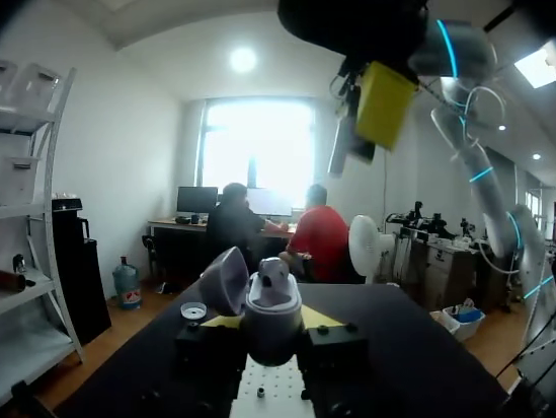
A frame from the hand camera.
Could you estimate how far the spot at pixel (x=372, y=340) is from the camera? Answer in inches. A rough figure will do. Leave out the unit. 13
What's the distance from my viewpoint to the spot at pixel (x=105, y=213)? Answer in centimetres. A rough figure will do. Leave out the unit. 155
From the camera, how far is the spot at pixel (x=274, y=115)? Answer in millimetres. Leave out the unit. 2774
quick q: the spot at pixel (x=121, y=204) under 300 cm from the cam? yes
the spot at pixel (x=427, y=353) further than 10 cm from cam yes
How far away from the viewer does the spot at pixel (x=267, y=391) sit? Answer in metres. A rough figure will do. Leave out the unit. 0.21
